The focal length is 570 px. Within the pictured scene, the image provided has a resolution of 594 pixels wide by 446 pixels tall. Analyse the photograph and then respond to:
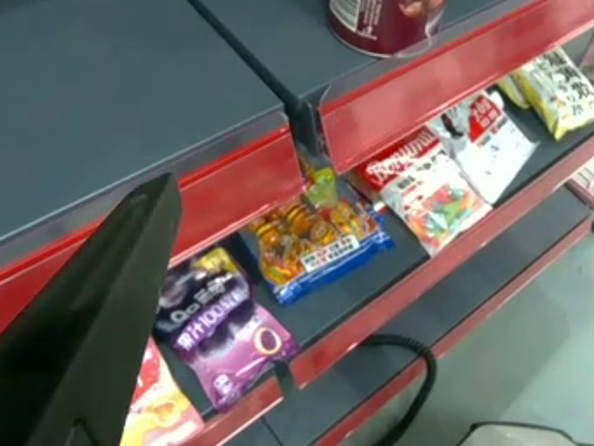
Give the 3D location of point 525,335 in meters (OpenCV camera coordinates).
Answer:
(0.511, 0.253, 1.240)

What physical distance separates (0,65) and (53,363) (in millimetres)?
271

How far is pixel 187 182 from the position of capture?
0.274 meters

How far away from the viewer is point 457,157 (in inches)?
31.08

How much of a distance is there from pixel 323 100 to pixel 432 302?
923 millimetres

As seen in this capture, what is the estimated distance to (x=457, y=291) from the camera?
3.843 ft

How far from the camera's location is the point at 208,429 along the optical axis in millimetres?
624

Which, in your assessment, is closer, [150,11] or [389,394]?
[150,11]

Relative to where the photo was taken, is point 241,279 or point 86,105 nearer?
point 86,105

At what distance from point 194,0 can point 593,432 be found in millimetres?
1203

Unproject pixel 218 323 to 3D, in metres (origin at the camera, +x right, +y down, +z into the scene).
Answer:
(-0.086, 0.112, 0.656)

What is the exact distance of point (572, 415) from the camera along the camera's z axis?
1166mm

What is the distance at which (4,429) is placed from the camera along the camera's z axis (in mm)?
73

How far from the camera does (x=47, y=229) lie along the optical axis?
253 mm

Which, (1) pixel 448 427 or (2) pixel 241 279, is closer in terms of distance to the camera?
(2) pixel 241 279

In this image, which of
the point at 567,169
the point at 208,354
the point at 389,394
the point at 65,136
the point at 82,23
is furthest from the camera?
the point at 389,394

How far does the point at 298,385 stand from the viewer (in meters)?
0.675

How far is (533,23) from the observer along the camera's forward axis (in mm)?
365

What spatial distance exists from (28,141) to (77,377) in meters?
0.225

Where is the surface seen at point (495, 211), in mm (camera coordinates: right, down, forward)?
(281, -16, 789)

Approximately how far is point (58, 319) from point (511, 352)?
1.266 metres

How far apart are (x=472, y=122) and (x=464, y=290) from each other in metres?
0.478

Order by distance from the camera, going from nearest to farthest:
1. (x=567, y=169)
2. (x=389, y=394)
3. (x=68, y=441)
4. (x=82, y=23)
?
(x=68, y=441), (x=82, y=23), (x=567, y=169), (x=389, y=394)
